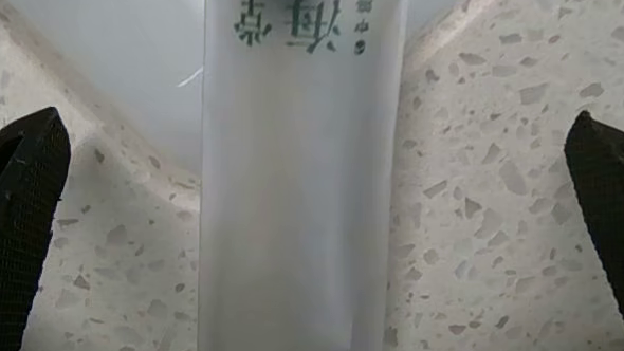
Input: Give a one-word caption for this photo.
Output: Packaging
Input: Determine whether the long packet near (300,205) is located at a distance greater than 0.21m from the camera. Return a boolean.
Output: False
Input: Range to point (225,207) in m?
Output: 0.131
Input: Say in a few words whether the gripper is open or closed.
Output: It is open
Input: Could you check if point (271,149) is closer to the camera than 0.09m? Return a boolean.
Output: False
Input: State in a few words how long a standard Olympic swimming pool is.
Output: 50 metres long
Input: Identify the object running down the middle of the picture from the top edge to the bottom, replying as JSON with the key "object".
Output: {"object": "pale translucent packet with green characters"}
